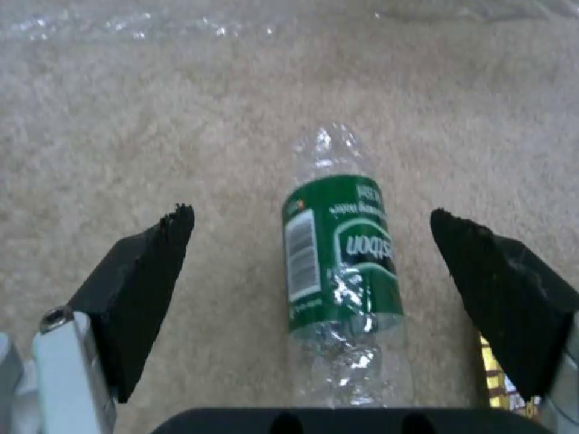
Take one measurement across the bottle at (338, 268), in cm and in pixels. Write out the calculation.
Physical size ~ 5.4 cm
Endpoints: (286, 275), (392, 261)
Apparent size = sqrt((392 - 286)**2 + (275 - 261)**2) = 107 px
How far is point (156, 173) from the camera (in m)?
0.223
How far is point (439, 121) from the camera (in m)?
0.265
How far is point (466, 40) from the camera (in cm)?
31.9
